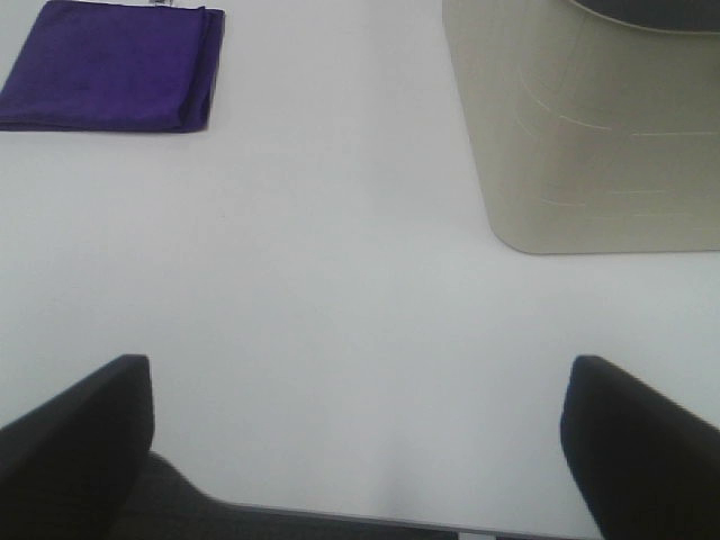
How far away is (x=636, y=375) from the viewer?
0.354m

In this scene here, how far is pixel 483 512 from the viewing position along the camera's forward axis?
0.311 meters

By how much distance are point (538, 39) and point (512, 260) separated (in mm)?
169

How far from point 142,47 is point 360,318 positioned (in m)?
0.315

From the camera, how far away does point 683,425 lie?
0.090 meters

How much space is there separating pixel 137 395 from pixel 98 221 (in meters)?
0.342

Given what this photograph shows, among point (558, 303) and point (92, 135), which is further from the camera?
point (92, 135)

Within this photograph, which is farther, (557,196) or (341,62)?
(341,62)

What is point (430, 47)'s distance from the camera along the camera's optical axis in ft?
1.726

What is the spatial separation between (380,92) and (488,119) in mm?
136

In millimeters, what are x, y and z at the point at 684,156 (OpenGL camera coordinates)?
(174, 50, -305)

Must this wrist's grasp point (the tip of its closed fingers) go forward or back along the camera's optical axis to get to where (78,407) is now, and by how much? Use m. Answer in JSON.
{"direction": "back", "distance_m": 0.029}

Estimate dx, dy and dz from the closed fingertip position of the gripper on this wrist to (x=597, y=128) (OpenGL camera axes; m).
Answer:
(0.119, 0.092, -0.164)

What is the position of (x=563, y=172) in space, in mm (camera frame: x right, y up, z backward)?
(113, 44, -316)

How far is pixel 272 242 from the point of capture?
0.406 m

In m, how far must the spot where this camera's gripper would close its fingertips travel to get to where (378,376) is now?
0.237

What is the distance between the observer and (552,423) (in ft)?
1.107

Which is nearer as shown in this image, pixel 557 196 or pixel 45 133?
pixel 557 196

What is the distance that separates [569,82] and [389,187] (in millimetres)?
186

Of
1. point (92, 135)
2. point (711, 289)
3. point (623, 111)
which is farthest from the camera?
point (92, 135)

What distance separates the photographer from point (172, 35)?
502mm

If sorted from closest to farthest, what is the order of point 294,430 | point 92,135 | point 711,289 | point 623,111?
1. point 623,111
2. point 294,430
3. point 711,289
4. point 92,135

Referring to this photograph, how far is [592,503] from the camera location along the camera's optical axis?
0.110m

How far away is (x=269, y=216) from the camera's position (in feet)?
1.372

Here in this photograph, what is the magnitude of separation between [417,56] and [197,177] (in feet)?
0.757

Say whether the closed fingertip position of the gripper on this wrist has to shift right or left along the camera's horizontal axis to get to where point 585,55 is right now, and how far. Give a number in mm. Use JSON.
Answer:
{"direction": "right", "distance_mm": 100}

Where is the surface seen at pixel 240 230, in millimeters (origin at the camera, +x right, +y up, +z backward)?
(-88, 15, -412)
